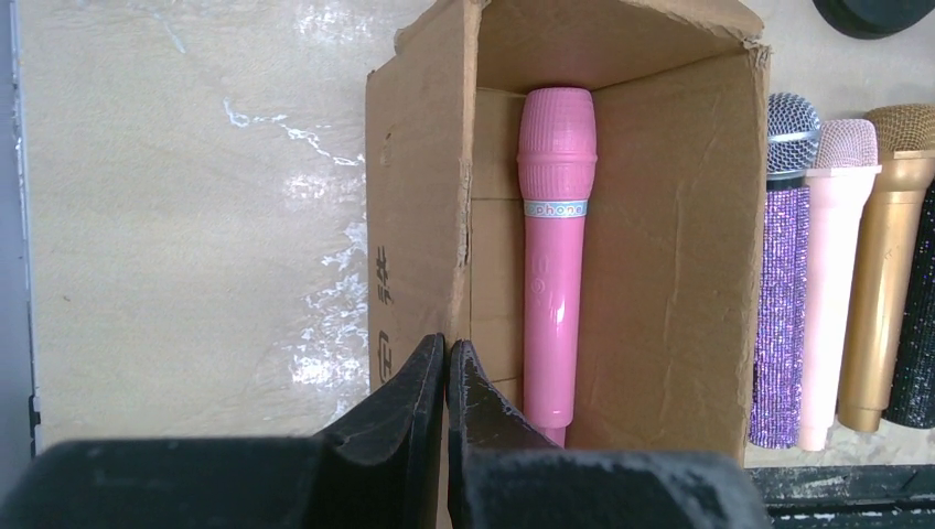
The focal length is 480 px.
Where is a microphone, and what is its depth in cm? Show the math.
Pixel: (839, 181)
Endpoints: (802, 387), (853, 119)
Apparent span = sqrt((853 - 802)^2 + (387 - 119)^2) = 273 px
Actual span: about 18.3 cm
Distance from the camera = focal length * actual span / apparent span = 480 * 18.3 / 273 = 32.2 cm
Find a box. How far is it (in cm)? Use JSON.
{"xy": [667, 57], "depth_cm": 21.4}
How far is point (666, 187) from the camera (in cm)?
23.8
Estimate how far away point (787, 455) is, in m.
0.376
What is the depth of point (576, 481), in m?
0.031
